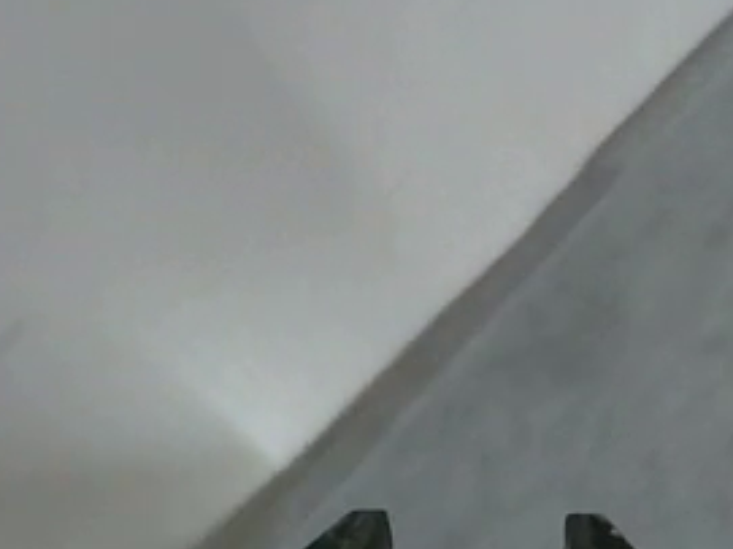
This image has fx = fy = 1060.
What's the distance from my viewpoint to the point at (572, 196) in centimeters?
23.6 cm
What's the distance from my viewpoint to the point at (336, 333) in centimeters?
20.9 cm
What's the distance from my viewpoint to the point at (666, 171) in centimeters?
24.8 cm
